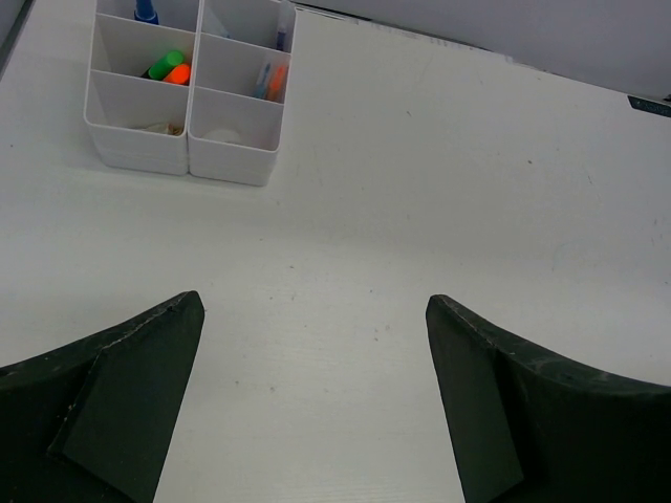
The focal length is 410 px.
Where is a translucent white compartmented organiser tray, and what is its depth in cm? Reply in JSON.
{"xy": [127, 102], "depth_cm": 42.4}
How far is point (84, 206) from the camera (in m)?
0.426
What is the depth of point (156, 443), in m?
0.113
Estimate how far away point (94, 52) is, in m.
0.394
